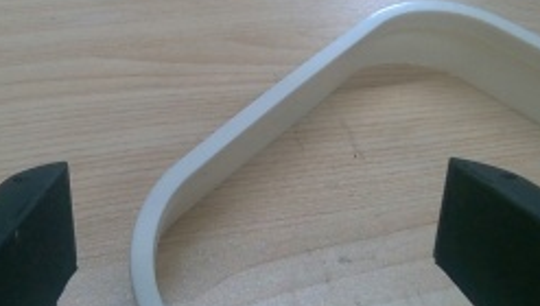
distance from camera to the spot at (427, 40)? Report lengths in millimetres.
208 mm.

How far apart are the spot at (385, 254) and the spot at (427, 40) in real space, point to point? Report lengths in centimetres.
9.5 cm.

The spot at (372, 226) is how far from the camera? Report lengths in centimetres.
17.1 cm.

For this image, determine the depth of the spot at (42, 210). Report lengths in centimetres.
7.9 cm.

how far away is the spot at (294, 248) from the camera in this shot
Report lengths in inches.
6.4 in.

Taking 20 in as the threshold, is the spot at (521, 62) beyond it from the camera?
Nope.

